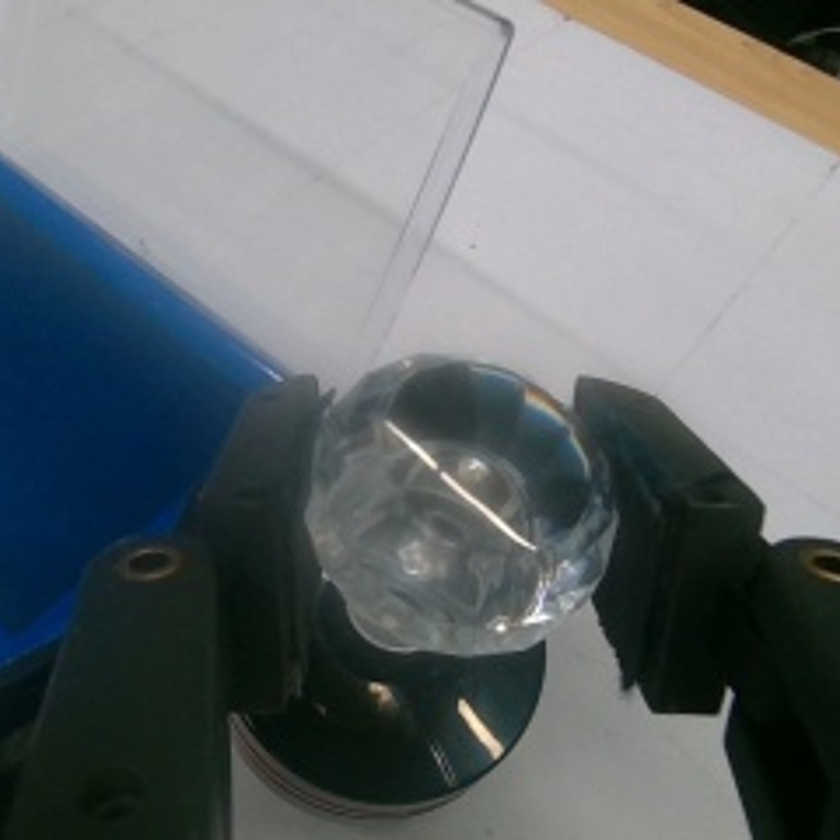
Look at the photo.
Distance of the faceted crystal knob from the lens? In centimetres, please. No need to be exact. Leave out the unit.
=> 8
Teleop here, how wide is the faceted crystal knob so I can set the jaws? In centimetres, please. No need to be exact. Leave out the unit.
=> 3
